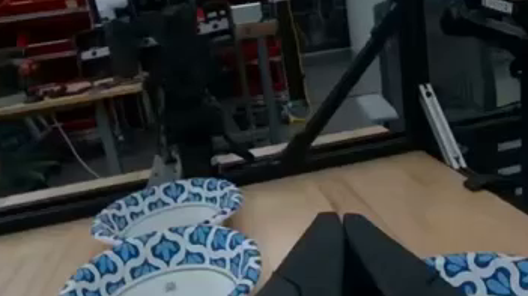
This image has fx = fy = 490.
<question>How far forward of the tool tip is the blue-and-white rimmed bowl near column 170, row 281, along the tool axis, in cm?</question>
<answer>Approximately 33.2 centimeters.</answer>
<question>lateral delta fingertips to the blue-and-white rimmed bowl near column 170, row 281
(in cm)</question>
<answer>Left: 15.5 centimeters.</answer>
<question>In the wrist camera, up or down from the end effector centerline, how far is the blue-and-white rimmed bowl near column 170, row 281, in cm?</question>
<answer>Down: 24.2 centimeters.</answer>
